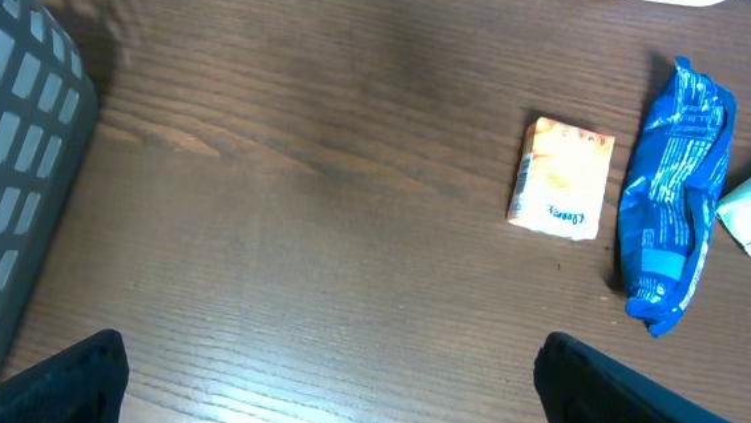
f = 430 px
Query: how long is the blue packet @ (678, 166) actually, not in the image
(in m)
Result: About 0.173 metres.
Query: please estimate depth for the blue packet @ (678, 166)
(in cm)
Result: About 30.0 centimetres.
